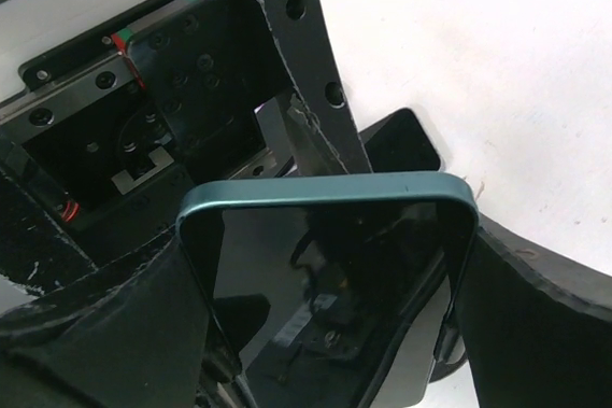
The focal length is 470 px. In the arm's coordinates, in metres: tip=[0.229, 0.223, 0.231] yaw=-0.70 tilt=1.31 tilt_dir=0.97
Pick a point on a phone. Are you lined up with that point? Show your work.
Phone: pixel (315, 251)
Going straight down, the gripper lands at: (451, 293)
Offset right in the picture ≈ 0.008 m (as if seen from straight overhead; perspective puts the point's pixel left of the landing spot)
Offset up in the picture ≈ -0.020 m (as if seen from straight overhead; perspective puts the point's pixel above the landing spot)
Picture right, in the arm's axes = (cos(yaw), sin(yaw)) = (cos(-0.70), sin(-0.70)) = (0.765, -0.644)
Picture up, in the arm's axes = (-sin(yaw), cos(yaw)) = (0.644, 0.765)
Move = offset right * picture right + offset up * picture up = 0.008 * (0.765, -0.644) + (-0.020) * (0.644, 0.765) = (-0.007, -0.020) m
Goal = tip + move = (0.229, 0.223) + (-0.007, -0.020) = (0.222, 0.203) m
Length of the move = sqrt((-0.007)^2 + (-0.020)^2) = 0.021 m
Lined up (within 0.02 m)? 0.021 >= 0.02, so no
